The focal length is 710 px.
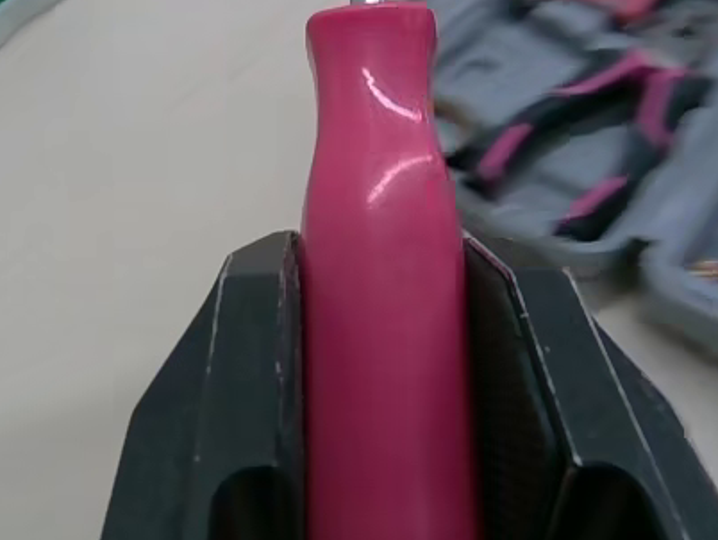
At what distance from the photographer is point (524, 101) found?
0.951 feet

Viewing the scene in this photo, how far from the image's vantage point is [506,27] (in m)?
0.32

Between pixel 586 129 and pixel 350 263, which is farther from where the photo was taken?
pixel 586 129

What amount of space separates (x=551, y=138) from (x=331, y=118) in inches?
7.71

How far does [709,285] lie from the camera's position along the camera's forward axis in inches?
8.27

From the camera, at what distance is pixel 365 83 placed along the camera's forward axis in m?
0.09

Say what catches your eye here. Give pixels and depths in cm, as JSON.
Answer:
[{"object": "pink handle", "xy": [383, 313], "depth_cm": 7.5}]

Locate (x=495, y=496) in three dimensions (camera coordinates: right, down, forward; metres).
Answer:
(0.013, 0.022, 0.068)

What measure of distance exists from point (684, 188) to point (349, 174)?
0.19 metres

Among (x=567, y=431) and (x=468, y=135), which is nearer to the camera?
(x=567, y=431)

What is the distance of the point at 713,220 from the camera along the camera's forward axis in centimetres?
22.5

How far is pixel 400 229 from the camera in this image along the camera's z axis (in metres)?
0.08

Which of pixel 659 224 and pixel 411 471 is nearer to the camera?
pixel 411 471

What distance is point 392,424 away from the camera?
70 millimetres

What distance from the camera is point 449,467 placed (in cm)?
6.9

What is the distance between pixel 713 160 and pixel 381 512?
22.7cm

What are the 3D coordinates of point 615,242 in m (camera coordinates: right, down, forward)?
(0.082, -0.009, 0.227)

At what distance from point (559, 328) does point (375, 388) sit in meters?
0.02
